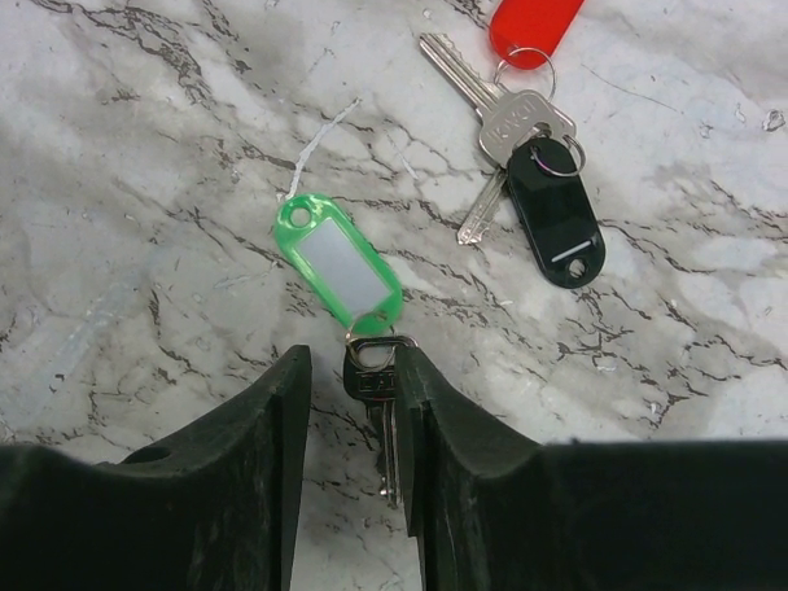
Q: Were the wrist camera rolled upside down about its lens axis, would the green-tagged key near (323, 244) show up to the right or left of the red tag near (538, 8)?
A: Right.
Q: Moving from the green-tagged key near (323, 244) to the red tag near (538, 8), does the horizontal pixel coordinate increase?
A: Yes.
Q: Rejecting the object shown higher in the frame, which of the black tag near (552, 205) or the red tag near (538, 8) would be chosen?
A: The black tag.
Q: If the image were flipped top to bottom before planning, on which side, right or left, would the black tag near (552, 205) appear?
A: Right.
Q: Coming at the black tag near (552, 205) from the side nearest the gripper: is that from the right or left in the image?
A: Left.
